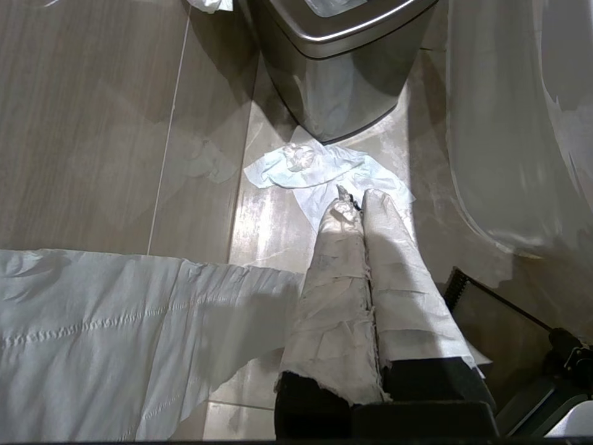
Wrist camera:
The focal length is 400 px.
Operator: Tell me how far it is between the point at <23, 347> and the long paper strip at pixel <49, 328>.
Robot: 0.4 inches
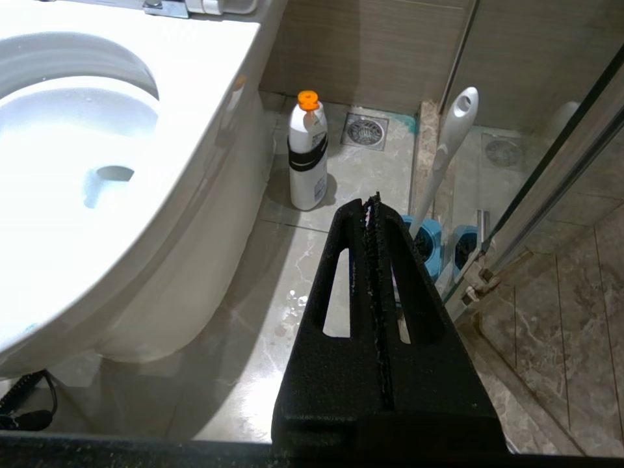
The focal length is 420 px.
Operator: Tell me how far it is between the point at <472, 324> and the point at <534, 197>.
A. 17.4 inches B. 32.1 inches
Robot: A
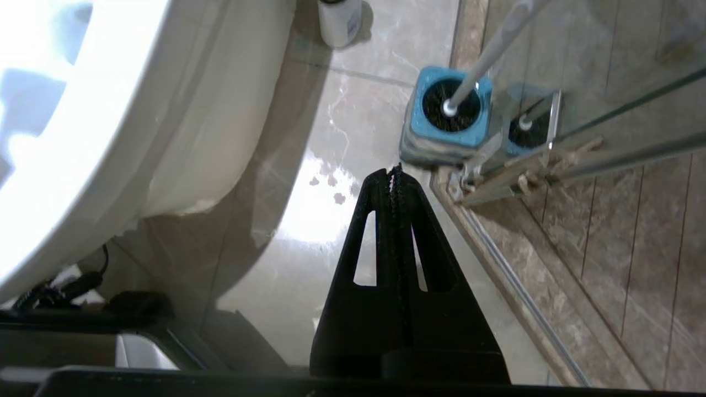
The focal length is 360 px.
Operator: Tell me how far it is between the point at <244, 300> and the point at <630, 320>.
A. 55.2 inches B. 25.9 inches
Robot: B
